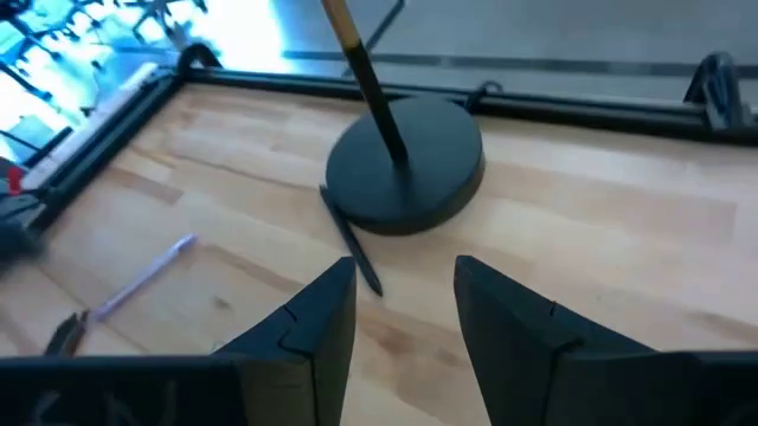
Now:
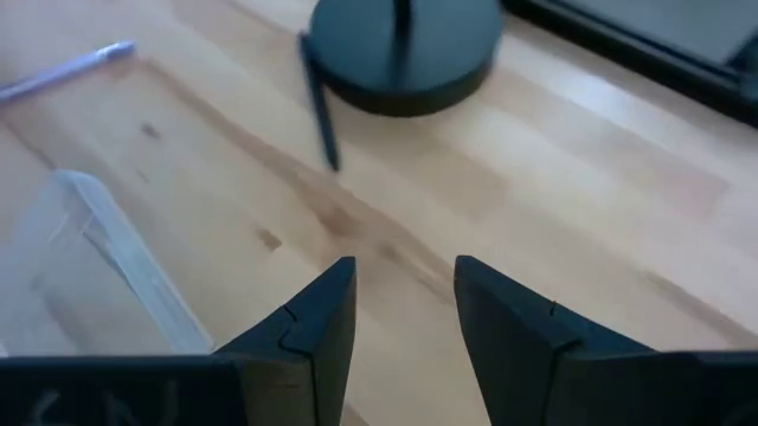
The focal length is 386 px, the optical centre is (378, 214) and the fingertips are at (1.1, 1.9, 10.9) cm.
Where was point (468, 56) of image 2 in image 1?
[463, 162]
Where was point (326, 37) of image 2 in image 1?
[340, 186]
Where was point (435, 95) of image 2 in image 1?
[445, 203]
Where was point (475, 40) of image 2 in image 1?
[463, 148]
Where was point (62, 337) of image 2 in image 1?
out of view
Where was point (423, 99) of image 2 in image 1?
[436, 210]
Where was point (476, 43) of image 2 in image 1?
[465, 150]
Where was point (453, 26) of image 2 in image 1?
[441, 143]
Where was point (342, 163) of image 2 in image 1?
[384, 287]
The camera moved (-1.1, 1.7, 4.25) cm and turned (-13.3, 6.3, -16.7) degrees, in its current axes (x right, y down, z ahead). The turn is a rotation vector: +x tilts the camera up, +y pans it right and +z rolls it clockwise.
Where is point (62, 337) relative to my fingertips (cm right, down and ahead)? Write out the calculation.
Match in image 1: out of view, so can't triangulate
Depth by eye ~ 24.2 cm
Right of the camera ~ -20.1 cm
Down from the camera ~ 7.9 cm
From the fingertips = (right, down, depth) - fingertips = (-20.1, 7.9, 24.2) - (1.1, 1.9, 10.9) = (-21.2, 6.0, 13.3) cm
Would closing now pinch that exact spot? no
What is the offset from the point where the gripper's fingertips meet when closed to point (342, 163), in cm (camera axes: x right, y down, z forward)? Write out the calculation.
Match in image 1: (384, 287)
Lens distortion: small
Corrected for the turn = (384, 287) rotated by (13.3, -6.3, 16.7) degrees = (334, 190)
Shift in y = 190 - 163 = 27 px
Pixels from centre = 190 - 214 = -24 px
Depth = (focal length * move down - pixels from centre * move ahead) / shift = (386 * 1.7 - (-24) * 4.25) / 27 = (656.2 - (-102)) / 27 = 758.2 / 27 = 28.1 cm
Right of the camera = (x - centre x) * depth / focal length = (342 - 378) * 28.1 / 386 = -2.6 cm
Down from the camera = (y - centre y) * depth / focal length = (163 - 214) * 28.1 / 386 = -3.7 cm
From the fingertips = (right, down, depth) - fingertips = (-2.6, -3.7, 28.1) - (1.1, 1.9, 10.9) = (-3.7, -5.6, 17.2) cm
Would closing now pinch that exact spot? no
